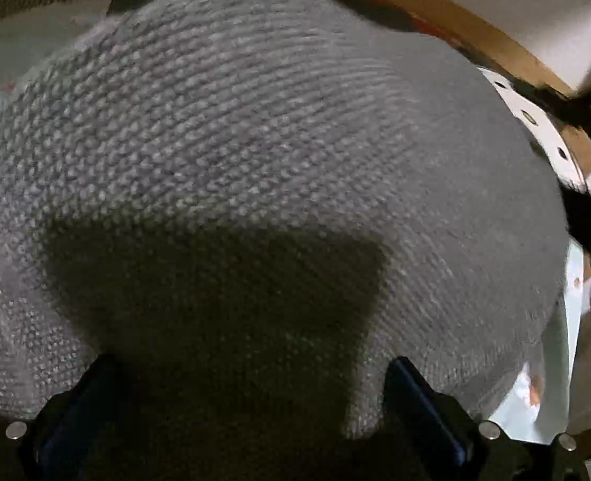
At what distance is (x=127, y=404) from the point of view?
87mm

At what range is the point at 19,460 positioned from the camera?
0.040 m

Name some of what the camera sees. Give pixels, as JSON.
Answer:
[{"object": "grey knit sweater", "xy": [238, 144]}]

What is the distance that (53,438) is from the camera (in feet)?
0.168

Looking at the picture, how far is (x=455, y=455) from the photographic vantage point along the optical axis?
0.064 metres

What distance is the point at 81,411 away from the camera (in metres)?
0.066

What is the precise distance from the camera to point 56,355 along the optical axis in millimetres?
79
